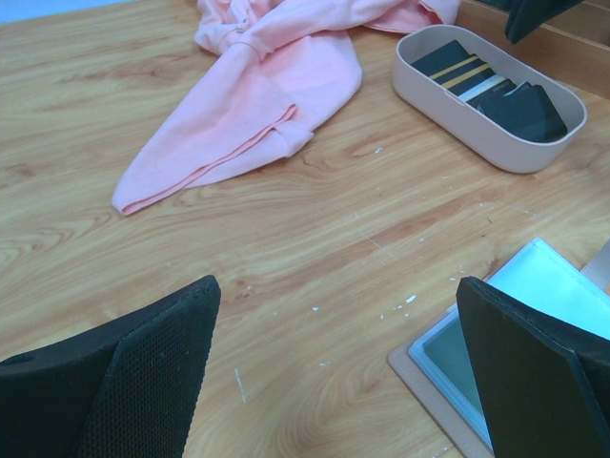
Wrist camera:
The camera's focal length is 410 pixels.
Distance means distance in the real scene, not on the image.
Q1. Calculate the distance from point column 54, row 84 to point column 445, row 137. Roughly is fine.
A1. Close to 0.39 metres.

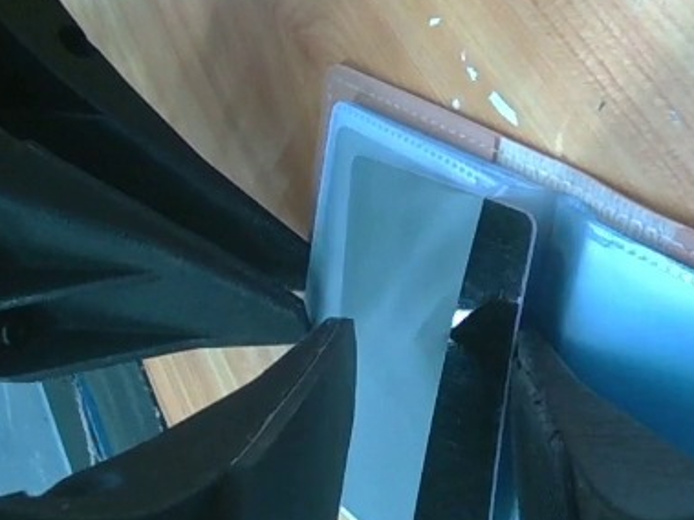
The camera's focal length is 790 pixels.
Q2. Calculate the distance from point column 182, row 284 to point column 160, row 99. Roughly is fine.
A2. Close to 0.11 metres.

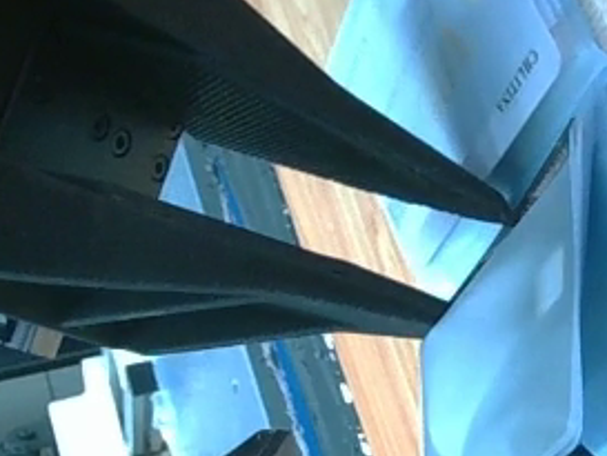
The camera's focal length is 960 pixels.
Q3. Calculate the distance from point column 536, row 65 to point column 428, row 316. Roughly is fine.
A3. Close to 0.05 metres.

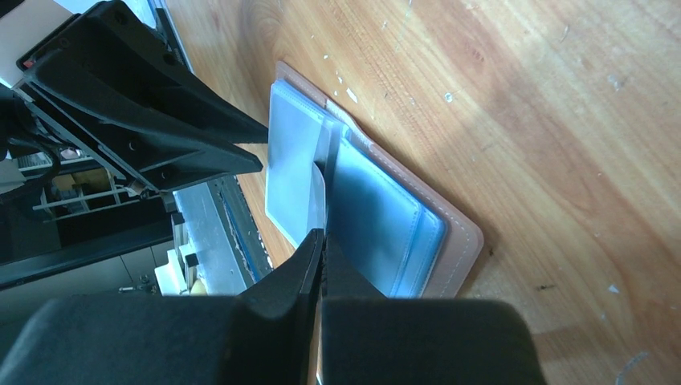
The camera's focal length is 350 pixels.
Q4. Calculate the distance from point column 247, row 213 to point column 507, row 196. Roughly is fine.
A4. Close to 0.29 metres.

